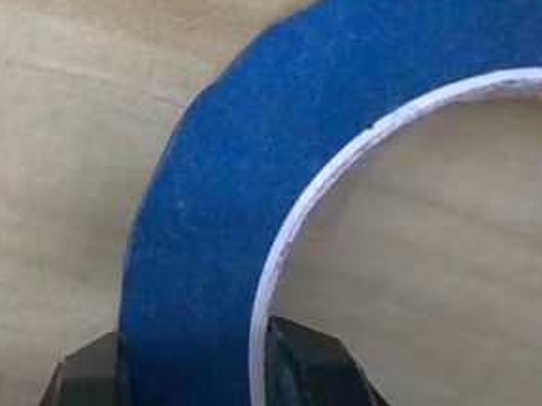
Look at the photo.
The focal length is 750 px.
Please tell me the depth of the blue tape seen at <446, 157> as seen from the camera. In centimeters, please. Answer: 12.3 centimeters from the camera.
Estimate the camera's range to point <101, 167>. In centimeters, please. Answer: About 11.2 centimeters.
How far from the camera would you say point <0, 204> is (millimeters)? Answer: The camera is 108 millimeters from point <0, 204>.
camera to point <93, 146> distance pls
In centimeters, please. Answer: Maybe 11.1 centimeters.
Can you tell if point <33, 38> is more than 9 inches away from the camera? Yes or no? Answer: No.
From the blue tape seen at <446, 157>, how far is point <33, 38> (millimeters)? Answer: Just about 66 millimeters.
